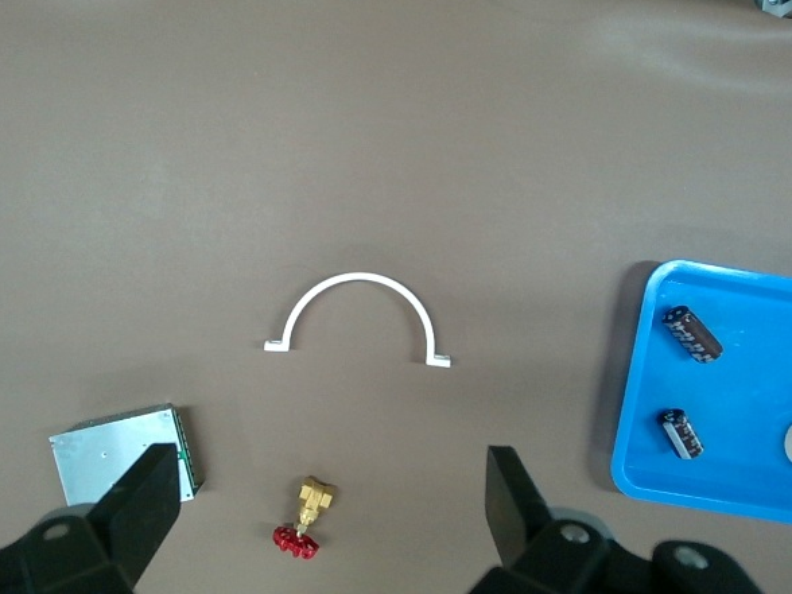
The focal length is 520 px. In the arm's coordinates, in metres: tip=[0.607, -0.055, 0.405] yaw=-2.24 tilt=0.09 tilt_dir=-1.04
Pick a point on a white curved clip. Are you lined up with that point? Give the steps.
White curved clip: at (434, 358)
Going straight down, the gripper lands at: (345, 331)
Gap right in the picture ~ 0.094 m
Gap up in the picture ~ -0.029 m
Picture right, in the arm's axes = (cos(yaw), sin(yaw)) = (cos(-2.24), sin(-2.24)) = (-0.620, -0.784)
Picture up, in the arm's axes = (-sin(yaw), cos(yaw)) = (0.784, -0.620)
Move = gap right * picture right + gap up * picture up = 0.094 * (-0.620, -0.784) + (-0.029) * (0.784, -0.620) = (-0.081, -0.056) m
Goal = tip + move = (0.607, -0.055) + (-0.081, -0.056) = (0.526, -0.111) m
Distance to move = sqrt((-0.081)**2 + (-0.056)**2) = 0.098 m
Lined up (within 0.02 m)? 0.098 >= 0.02, so no
